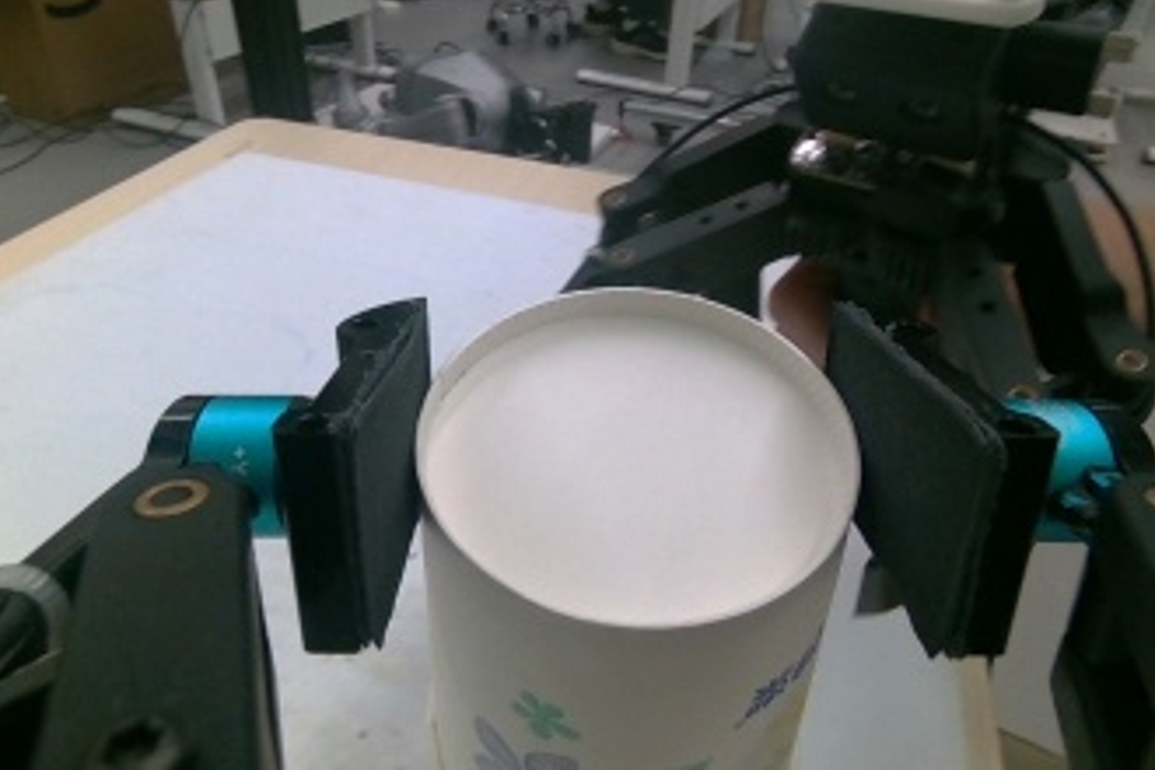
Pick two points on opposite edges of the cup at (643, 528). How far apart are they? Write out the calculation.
Real size ≈ 4.8 cm
Edge pixels: (421, 528), (848, 528)
Apparent size = 848 - 421 = 427 px
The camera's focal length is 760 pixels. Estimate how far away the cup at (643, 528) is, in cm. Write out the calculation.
Depth = focal length · real size / apparent size = 760 · 4.8 / 427 = 8.5 cm
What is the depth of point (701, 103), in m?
2.509
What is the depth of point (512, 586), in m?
0.077
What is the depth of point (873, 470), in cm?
9.2
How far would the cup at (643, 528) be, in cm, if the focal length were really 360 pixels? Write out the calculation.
Depth = focal length · real size / apparent size = 360 · 4.8 / 427 = 4.0 cm
